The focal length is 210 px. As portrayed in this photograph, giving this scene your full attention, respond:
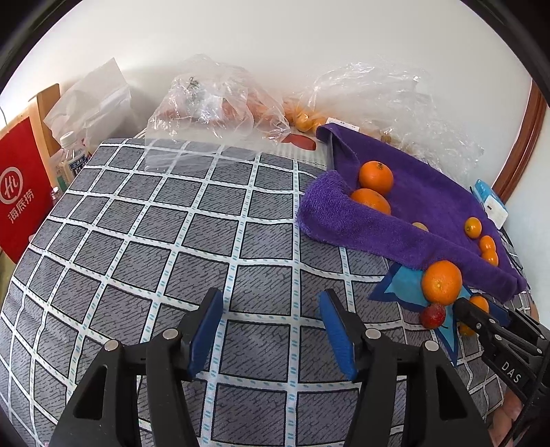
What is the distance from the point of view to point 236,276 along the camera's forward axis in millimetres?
132

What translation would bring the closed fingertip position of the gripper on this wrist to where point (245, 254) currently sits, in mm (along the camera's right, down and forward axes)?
(-18, -24, 13)

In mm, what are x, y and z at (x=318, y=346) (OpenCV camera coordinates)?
(27, 62, 109)

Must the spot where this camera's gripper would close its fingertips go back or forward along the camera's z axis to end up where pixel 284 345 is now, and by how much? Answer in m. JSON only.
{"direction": "back", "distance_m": 0.024}

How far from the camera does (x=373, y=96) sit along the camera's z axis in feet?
0.987

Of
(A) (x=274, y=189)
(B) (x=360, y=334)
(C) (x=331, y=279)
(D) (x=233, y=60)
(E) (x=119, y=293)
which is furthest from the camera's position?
(D) (x=233, y=60)

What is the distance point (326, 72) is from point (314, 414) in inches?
17.60

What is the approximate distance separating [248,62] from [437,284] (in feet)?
1.534

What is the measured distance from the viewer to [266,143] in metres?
0.267

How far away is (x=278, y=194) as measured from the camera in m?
0.190

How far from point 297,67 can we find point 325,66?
5.6 cm

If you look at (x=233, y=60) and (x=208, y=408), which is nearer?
(x=208, y=408)

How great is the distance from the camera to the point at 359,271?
15.2 cm

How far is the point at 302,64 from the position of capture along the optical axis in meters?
0.308

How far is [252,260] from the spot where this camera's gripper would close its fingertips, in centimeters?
2.6

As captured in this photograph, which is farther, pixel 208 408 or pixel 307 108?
pixel 307 108

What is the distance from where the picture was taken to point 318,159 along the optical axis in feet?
0.869

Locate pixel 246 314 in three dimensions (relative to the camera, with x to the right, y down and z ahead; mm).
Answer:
(-15, 44, 117)

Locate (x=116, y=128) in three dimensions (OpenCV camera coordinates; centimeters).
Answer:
(-31.1, -22.1, 29.2)

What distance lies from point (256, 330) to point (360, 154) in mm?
282

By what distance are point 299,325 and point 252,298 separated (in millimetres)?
33

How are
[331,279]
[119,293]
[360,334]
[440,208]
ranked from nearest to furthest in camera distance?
[360,334]
[119,293]
[331,279]
[440,208]

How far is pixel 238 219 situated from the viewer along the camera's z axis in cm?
16.4

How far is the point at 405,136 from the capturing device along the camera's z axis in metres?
0.316

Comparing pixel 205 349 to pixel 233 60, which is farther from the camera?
pixel 233 60

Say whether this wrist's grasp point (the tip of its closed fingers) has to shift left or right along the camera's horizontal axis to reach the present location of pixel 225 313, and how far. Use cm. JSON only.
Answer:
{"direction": "left", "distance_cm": 2.7}
